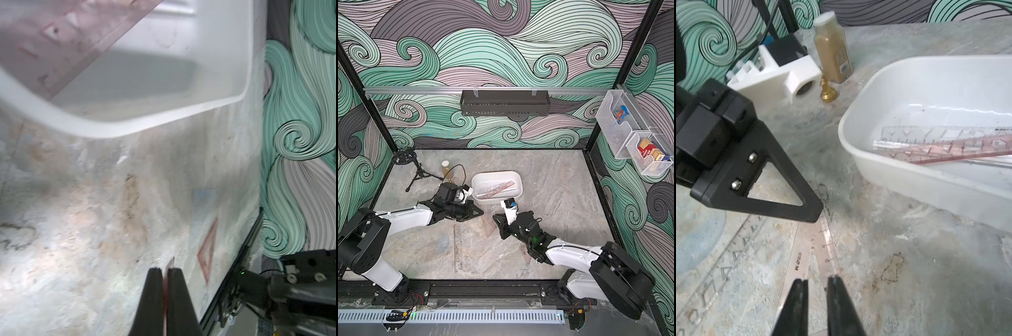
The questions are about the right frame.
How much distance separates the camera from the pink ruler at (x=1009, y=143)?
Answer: 249 mm
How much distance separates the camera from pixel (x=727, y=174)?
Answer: 143 mm
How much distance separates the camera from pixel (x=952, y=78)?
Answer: 284 mm
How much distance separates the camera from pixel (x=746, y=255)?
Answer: 238 mm
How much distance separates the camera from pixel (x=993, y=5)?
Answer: 438 mm
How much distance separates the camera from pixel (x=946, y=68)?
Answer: 279 mm
